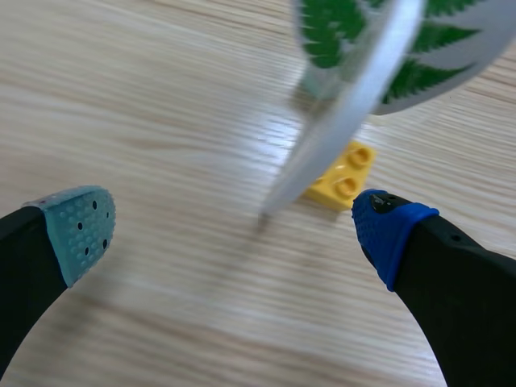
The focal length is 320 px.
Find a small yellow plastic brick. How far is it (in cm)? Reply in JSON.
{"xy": [343, 178], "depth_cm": 15.1}
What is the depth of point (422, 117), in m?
0.183
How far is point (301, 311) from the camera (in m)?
0.160
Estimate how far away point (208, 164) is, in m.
0.170
